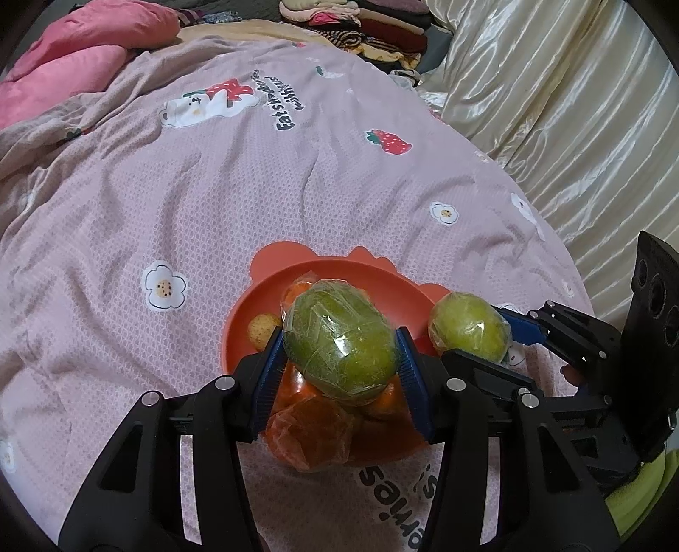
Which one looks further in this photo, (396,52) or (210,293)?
(396,52)

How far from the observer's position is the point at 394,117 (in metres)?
0.382

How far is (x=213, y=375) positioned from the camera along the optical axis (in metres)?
0.134

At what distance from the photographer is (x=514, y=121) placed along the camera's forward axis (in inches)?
38.75

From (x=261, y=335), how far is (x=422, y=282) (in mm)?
132

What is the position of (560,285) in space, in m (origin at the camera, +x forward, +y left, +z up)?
(0.290, -0.334, -0.021)

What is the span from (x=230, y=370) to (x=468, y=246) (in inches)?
9.24

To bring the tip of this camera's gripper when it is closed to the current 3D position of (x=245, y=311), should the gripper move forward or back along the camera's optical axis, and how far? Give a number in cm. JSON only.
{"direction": "forward", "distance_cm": 2.0}

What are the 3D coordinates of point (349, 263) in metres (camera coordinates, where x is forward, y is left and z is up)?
(0.182, -0.007, 0.006)

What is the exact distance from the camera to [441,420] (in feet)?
0.208

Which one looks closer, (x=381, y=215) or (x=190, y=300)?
(x=190, y=300)

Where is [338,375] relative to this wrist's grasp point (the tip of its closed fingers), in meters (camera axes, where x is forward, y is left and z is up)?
(-0.040, 0.000, -0.003)

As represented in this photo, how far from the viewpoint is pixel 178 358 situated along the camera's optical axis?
128 millimetres

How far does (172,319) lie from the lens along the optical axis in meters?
0.135

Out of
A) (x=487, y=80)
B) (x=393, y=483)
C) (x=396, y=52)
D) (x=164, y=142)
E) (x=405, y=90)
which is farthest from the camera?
(x=396, y=52)

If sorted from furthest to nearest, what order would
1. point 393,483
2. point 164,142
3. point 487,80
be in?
point 487,80 → point 164,142 → point 393,483

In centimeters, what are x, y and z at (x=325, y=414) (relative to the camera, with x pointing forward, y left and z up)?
(10.4, 0.6, -6.3)

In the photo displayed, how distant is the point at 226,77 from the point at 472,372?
519 millimetres

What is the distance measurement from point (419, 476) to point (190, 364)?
169 millimetres

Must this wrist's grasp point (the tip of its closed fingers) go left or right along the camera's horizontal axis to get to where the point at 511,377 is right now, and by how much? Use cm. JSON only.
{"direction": "right", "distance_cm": 8.2}

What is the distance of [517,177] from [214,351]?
1631mm

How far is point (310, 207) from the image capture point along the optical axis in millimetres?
215

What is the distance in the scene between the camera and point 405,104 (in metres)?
0.442

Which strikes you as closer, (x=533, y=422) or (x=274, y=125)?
(x=533, y=422)

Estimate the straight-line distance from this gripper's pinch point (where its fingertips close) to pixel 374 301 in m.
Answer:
0.065

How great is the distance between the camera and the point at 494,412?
0.064 metres

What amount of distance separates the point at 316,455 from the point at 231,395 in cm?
5.1
